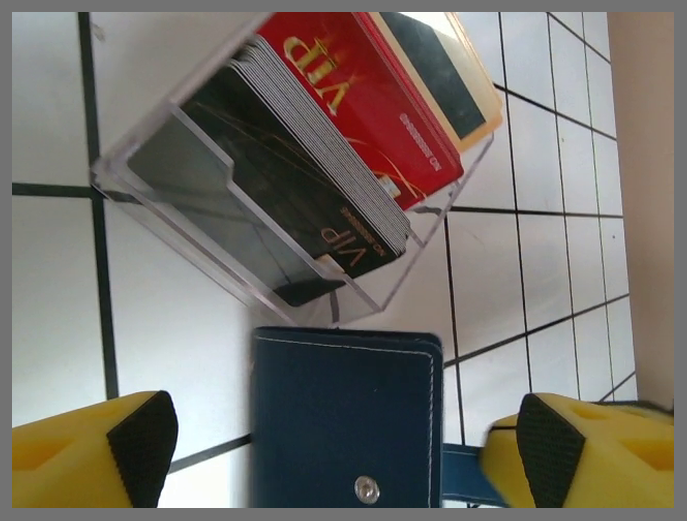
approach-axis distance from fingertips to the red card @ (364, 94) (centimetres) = 9
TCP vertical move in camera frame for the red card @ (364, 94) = up
